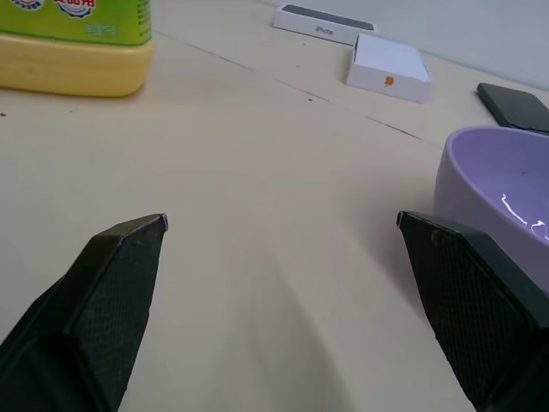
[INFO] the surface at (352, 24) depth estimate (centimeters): 49
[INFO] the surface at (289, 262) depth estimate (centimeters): 17
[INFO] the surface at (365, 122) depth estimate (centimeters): 31
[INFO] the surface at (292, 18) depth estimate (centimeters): 49
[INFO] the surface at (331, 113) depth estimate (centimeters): 32
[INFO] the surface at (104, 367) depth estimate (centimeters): 6
